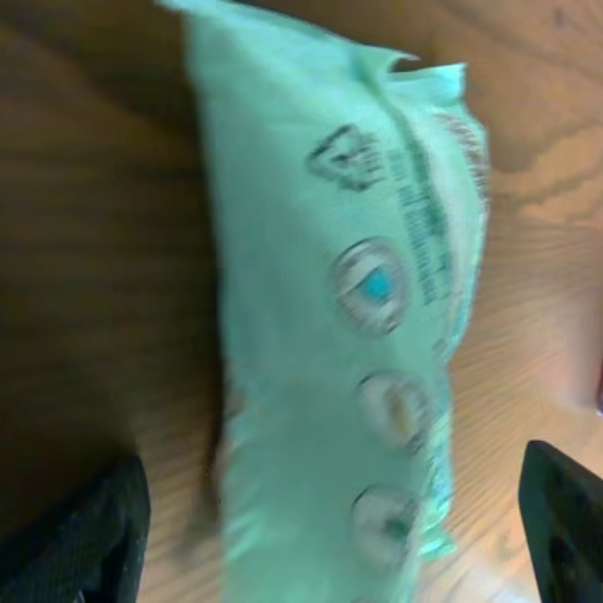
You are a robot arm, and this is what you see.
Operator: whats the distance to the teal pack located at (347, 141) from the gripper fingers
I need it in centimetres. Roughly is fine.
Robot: The gap from the gripper tips to the teal pack located at (347, 141) is around 6 centimeters.
